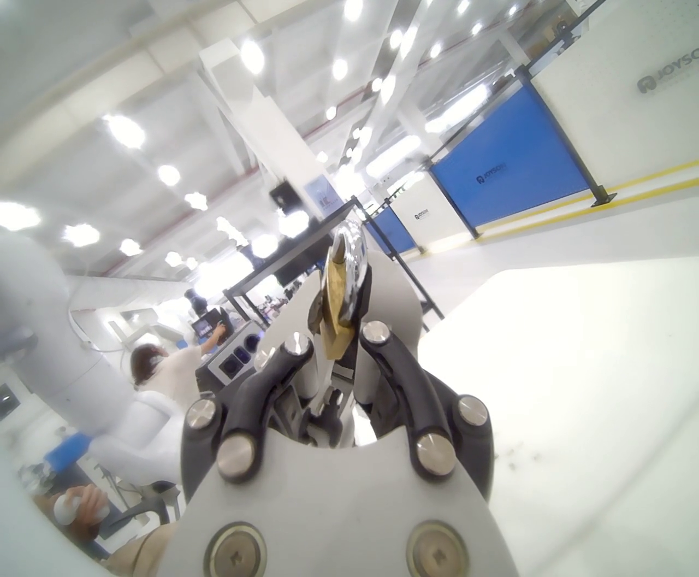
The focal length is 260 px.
**How much distance separates the camera from pixel (258, 416)? Reply in plain English.**
The camera is 0.07 metres from pixel (258, 416).

**distance camera pixel (524, 408)
Reply in plain English.**
Looks like 0.32 metres.

**What's the depth to pixel (568, 194)? Reply in plain English.**
Its depth is about 2.11 metres.

**Compute the depth of pixel (500, 185) in camera coordinates. Reply in plain English.**
Roughly 2.58 metres.

**Tell me the distance from the camera to pixel (599, 285). Reply in plain English.**
Roughly 0.40 metres.

**How far away from the viewer does pixel (384, 42) sit? Reply in plain English.**
It's about 4.19 metres away.

**How far back from the lens is pixel (124, 68)? Reply in plain English.**
The depth is 2.44 metres.

